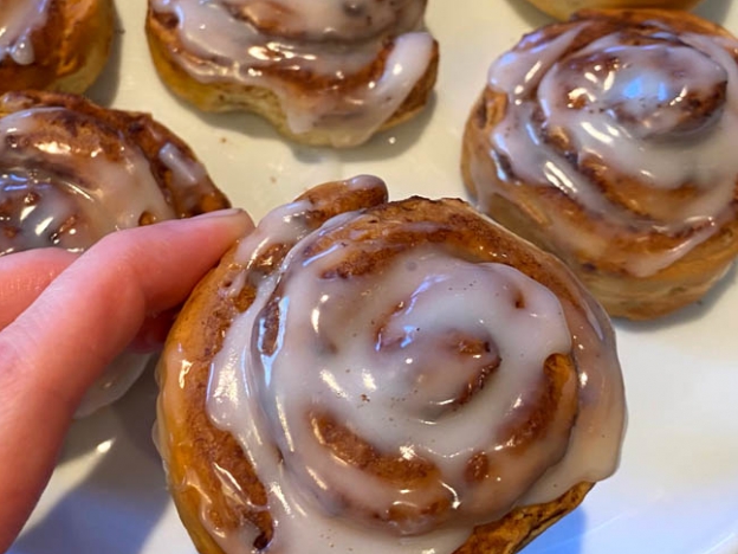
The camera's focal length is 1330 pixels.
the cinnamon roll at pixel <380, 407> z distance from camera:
19.1 cm
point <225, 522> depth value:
19.7 cm
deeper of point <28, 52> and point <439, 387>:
point <28, 52>
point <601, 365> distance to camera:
20.6 cm
